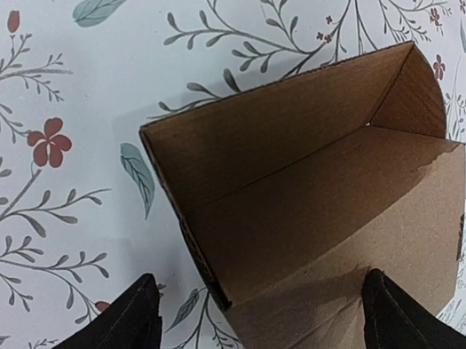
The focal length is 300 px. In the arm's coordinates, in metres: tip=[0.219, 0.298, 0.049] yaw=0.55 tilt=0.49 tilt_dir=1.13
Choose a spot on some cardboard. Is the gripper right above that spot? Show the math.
Cardboard: at (305, 180)
Going straight down, the gripper lands at: (260, 290)
Gap right in the picture ≈ 0.029 m
Gap up in the picture ≈ 0.029 m
Picture right, in the arm's axes = (cos(yaw), sin(yaw)) = (cos(0.55), sin(0.55)) = (0.853, 0.523)
Picture up, in the arm's axes = (-sin(yaw), cos(yaw)) = (-0.523, 0.853)
Move = gap right × picture right + gap up × picture up = 0.029 × (0.853, 0.523) + 0.029 × (-0.523, 0.853) = (0.010, 0.040) m
Target = tip + move = (0.219, 0.298) + (0.010, 0.040) = (0.229, 0.338) m
Length of the move = √(0.010² + 0.040²) = 0.041 m
Lined up (within 0.02 m)? 0.041 ≥ 0.02, so no
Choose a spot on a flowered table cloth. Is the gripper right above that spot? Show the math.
Flowered table cloth: at (112, 27)
Going straight down, the gripper lands at: (260, 290)
Gap right in the picture ≈ -0.040 m
Gap up in the picture ≈ 0.091 m
Picture right, in the arm's axes = (cos(yaw), sin(yaw)) = (cos(0.55), sin(0.55)) = (0.853, 0.523)
Picture up, in the arm's axes = (-sin(yaw), cos(yaw)) = (-0.523, 0.853)
Move = gap right × picture right + gap up × picture up = -0.040 × (0.853, 0.523) + 0.091 × (-0.523, 0.853) = (-0.082, 0.057) m
Target = tip + move = (0.219, 0.298) + (-0.082, 0.057) = (0.137, 0.355) m
Length of the move = √((-0.082)² + 0.057²) = 0.100 m
Lined up (within 0.02 m)? 0.100 ≥ 0.02, so no
